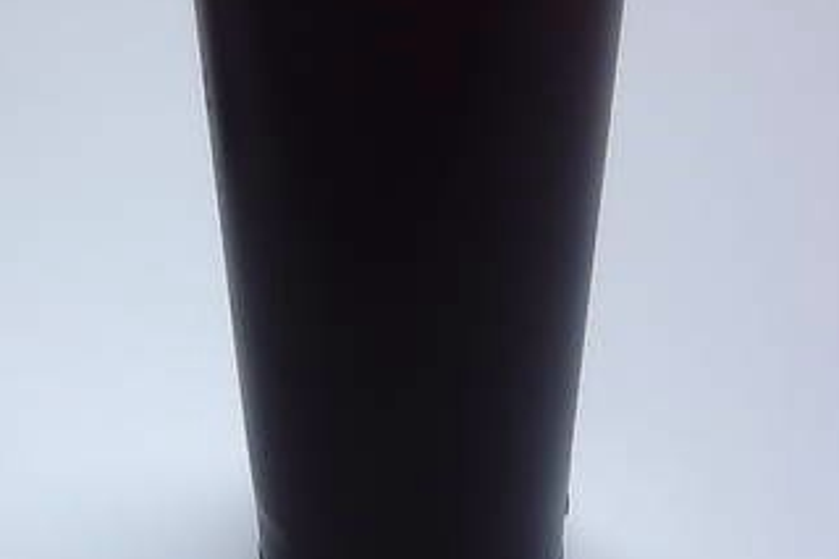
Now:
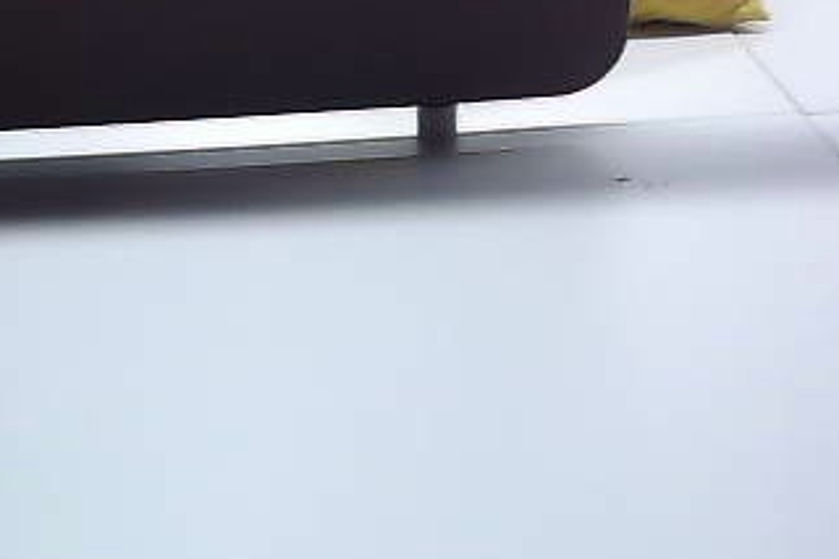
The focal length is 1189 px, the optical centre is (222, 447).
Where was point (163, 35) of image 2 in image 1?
out of view
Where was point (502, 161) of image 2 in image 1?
out of view
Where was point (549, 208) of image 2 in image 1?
out of view
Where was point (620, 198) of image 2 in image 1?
out of view
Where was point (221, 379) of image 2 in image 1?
[762, 100]
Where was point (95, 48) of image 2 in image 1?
out of view
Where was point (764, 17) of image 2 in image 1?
out of view
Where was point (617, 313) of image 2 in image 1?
out of view
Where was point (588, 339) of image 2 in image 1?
out of view
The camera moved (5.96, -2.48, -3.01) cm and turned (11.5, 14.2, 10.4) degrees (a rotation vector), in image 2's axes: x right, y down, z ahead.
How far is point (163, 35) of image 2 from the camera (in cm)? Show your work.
Same point in image 1: out of view, so can't triangulate
Depth ≈ 68.2 cm
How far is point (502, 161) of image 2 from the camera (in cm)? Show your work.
Same point in image 1: out of view, so can't triangulate
Depth ≈ 66.7 cm
